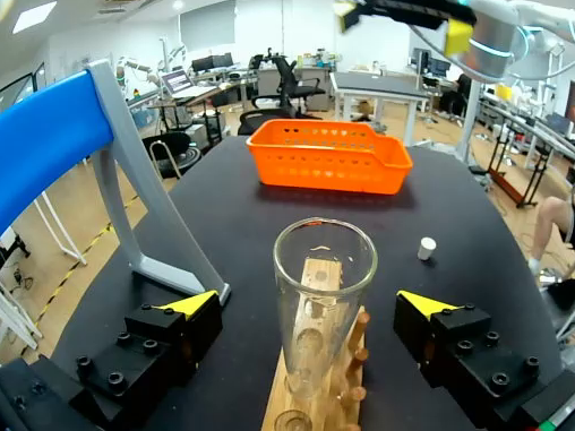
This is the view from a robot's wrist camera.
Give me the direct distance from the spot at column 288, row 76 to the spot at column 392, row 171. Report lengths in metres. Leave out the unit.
2.41
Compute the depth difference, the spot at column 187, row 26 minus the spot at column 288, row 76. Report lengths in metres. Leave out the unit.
1.84
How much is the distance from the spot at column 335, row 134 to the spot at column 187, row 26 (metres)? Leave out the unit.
6.30
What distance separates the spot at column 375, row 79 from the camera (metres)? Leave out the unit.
1.93
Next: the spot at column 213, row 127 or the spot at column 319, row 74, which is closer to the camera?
spot at column 213, row 127
